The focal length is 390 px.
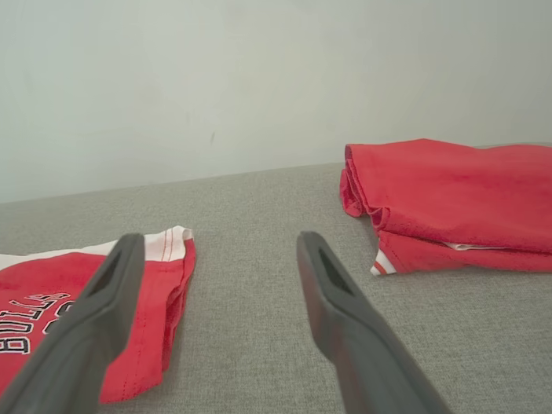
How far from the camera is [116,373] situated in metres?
0.18

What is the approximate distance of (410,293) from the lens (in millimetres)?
242

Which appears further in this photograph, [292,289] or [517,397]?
[292,289]

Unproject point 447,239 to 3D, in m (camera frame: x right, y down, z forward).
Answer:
(0.104, 0.020, 0.247)

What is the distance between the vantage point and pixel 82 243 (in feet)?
1.04

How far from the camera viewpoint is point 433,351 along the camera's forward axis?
209 mm

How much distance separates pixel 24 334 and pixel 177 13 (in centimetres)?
43.4

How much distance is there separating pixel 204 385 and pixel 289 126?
0.42 metres

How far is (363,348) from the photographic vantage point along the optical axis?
7.2 centimetres

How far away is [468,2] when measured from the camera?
1.611 ft

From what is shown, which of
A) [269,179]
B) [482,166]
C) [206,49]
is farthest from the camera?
[206,49]

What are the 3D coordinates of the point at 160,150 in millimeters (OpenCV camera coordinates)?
(-176, -86, 578)

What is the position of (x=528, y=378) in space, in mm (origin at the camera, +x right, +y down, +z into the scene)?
(119, 81, 194)

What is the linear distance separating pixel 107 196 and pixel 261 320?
0.867ft

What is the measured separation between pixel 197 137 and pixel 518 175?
1.340 feet

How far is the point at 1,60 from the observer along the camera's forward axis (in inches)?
19.91

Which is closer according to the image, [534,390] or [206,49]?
[534,390]

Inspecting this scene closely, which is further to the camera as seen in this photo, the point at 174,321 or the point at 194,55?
the point at 194,55

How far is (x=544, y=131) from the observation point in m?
0.57

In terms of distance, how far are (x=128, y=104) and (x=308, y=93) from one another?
25.9cm

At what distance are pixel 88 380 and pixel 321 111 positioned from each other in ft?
1.72

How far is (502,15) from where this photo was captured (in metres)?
0.50

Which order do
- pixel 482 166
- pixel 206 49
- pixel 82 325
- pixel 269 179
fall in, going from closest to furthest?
pixel 82 325, pixel 482 166, pixel 269 179, pixel 206 49
